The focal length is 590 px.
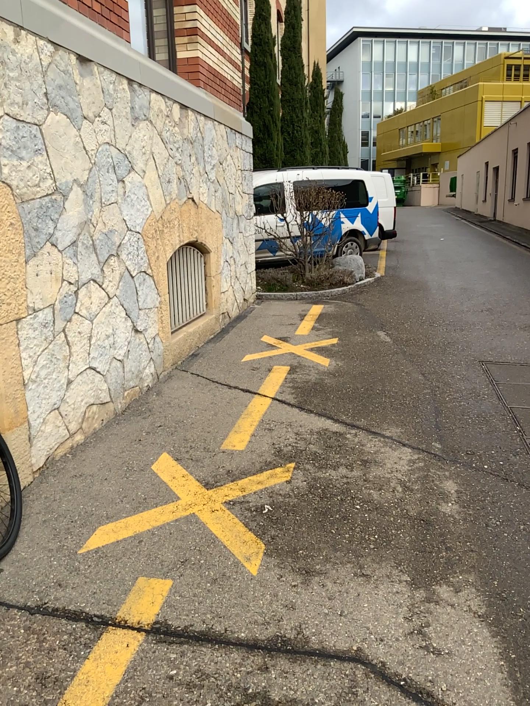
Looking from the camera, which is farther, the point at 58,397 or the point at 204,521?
the point at 58,397

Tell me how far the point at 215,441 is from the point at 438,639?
192 cm

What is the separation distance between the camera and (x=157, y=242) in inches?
184

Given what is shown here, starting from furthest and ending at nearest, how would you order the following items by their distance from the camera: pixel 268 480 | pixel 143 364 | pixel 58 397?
pixel 143 364 > pixel 58 397 > pixel 268 480

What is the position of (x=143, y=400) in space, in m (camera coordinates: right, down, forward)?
(-0.91, 0.42, 4.46)

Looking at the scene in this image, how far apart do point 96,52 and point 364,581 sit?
3.40m

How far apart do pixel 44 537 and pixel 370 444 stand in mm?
1934

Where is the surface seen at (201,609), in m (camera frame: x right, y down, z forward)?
(-0.23, 0.99, 2.20)

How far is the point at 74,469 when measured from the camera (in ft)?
10.8

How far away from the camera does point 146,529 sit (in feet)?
8.63

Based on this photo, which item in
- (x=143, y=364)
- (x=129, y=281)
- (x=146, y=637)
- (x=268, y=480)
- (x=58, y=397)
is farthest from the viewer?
(x=143, y=364)

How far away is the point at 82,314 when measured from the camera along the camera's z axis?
142 inches

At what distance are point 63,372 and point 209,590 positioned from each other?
166 centimetres

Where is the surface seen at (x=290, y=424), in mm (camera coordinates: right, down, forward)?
(174, 532, 3934)

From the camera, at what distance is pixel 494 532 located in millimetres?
2662

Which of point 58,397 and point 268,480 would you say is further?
point 58,397

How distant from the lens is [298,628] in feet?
6.90

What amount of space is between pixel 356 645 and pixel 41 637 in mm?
1101

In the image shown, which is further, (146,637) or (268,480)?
(268,480)

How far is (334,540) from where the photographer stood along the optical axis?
8.56ft

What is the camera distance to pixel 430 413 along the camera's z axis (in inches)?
162

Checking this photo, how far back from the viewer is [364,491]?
305cm

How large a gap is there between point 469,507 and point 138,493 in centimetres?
167
